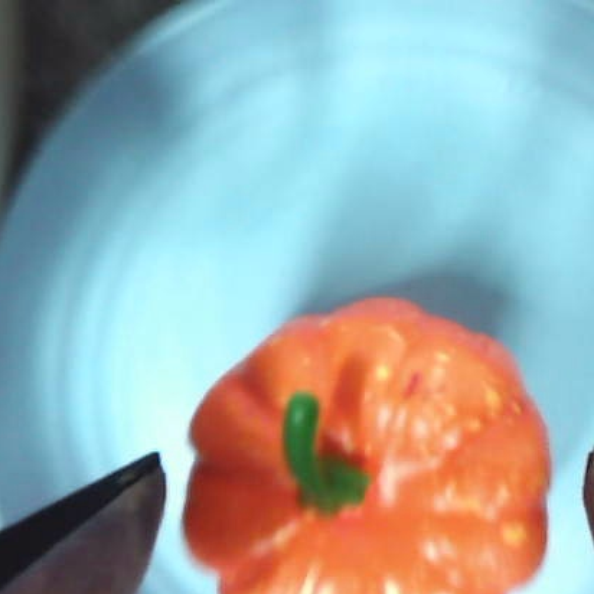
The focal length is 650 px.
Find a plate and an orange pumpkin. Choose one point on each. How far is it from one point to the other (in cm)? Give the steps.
Plate: pixel (524, 166), depth ~ 16.6 cm
Orange pumpkin: pixel (388, 515), depth ~ 12.2 cm
Gap in the image plane ~ 8.5 cm
Depth gap = 16.6 - 12.2 = 4.4 cm
Straight-line distance = sqrt(gap in the image plane**2 + depth gap**2) = sqrt(8.5**2 + 4.4**2) = 9.6 cm
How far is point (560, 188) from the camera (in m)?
0.166
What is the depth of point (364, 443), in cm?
12.0
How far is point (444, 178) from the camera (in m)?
0.169
